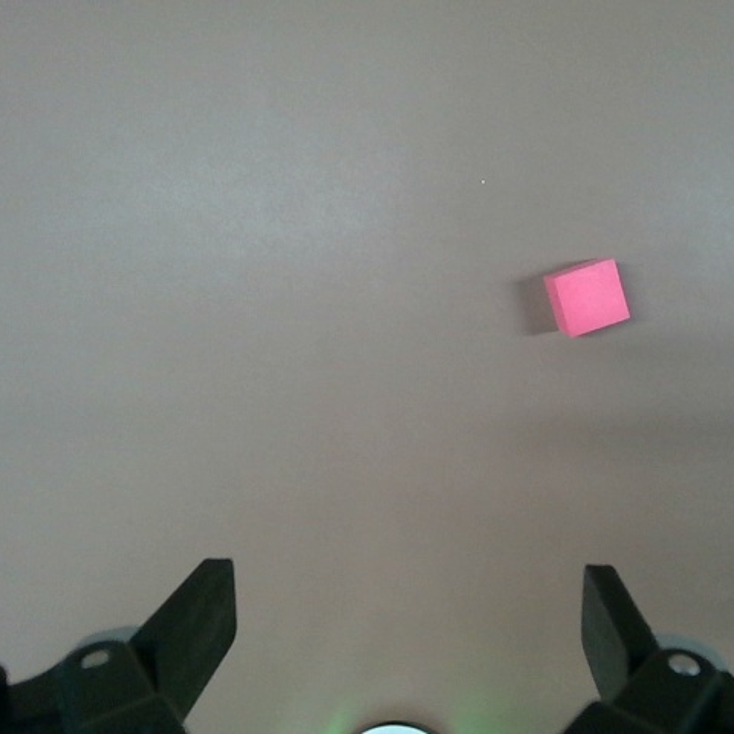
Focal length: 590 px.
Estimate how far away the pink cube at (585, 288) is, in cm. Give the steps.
True size ≈ 6.4 cm
Opposite edges: (578, 264), (597, 329)
Apparent size = √((597 - 578)² + (329 - 264)²) = 68 px
Depth = focal length × true size / apparent size = 590 × 6.4 / 68 = 55.5 cm
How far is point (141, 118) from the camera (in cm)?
59.4
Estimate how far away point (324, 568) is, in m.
0.682
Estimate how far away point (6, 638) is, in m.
0.705
